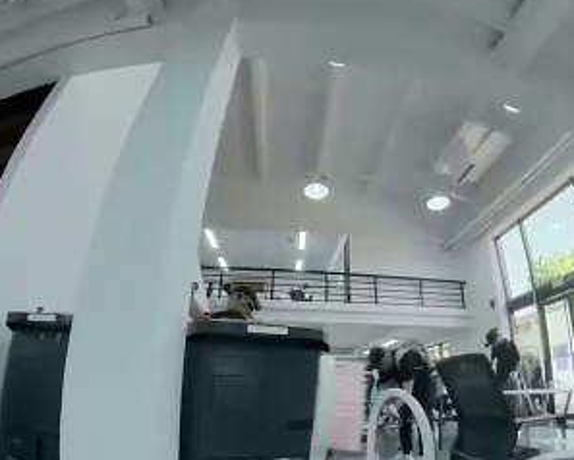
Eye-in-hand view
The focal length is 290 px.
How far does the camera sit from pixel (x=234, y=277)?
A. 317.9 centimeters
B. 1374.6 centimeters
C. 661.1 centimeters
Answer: C.
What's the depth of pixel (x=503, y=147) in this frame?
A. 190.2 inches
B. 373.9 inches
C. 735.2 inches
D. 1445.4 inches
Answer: A.
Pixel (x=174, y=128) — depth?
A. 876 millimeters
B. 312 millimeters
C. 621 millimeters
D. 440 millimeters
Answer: A.
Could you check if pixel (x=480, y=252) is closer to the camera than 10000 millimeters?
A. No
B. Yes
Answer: B.
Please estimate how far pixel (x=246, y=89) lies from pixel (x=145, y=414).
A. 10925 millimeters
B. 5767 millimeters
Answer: B.
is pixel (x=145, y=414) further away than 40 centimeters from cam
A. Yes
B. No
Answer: A.
